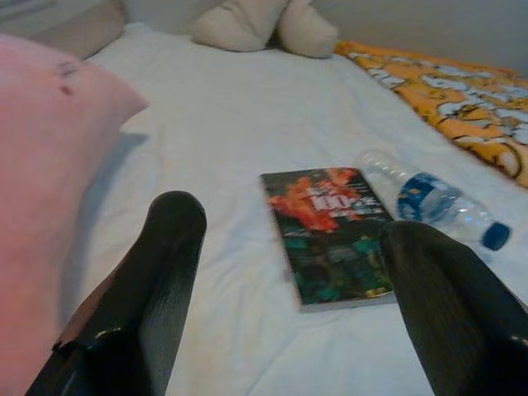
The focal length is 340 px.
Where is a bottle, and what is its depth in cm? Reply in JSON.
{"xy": [413, 194], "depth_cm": 40.1}
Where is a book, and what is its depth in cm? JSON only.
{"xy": [331, 216], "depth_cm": 38.9}
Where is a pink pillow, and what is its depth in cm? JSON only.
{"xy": [64, 107], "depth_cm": 28.1}
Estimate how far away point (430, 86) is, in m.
0.96
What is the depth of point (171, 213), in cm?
9.0
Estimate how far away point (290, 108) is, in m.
0.69
